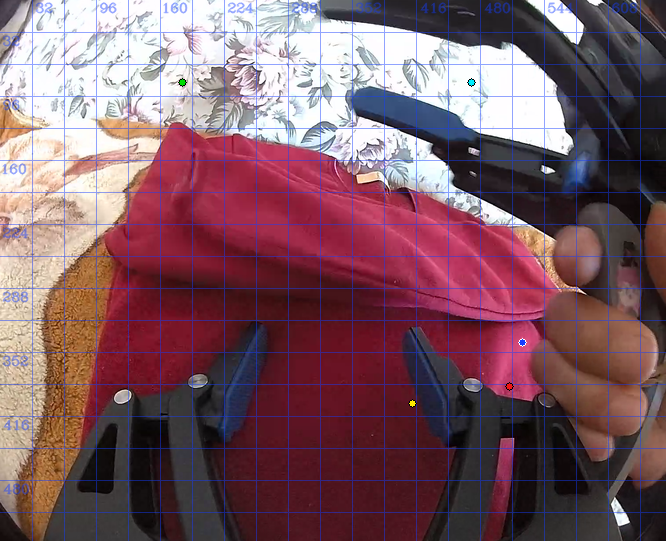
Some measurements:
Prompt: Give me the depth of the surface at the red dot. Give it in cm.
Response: 13.5

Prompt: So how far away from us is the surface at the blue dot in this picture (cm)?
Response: 16.6

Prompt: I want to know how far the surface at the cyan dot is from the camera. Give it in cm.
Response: 29.9

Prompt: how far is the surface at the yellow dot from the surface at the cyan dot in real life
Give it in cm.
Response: 42.8

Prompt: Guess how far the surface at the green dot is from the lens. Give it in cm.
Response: 21.6

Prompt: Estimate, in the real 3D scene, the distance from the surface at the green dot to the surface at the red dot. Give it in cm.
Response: 40.7

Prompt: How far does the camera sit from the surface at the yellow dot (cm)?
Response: 10.5

